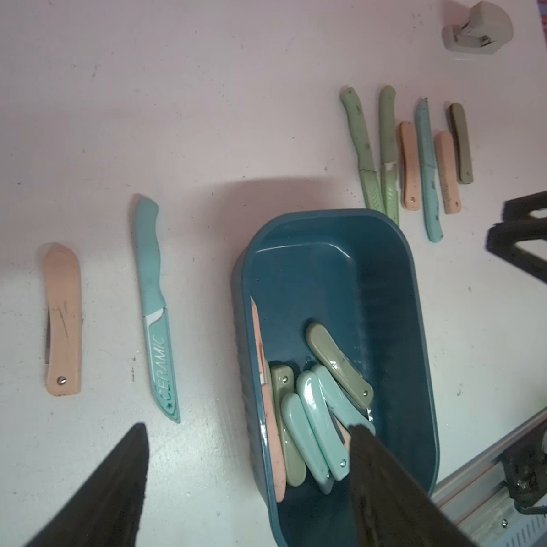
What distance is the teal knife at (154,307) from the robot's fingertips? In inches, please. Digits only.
6.6
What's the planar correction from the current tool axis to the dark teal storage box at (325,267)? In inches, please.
right 3.1; down 1.9
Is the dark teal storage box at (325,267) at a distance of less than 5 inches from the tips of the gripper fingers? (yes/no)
No.
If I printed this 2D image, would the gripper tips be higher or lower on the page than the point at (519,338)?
Lower.
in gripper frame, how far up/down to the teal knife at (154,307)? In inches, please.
down 1.9
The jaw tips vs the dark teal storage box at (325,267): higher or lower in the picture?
Lower.
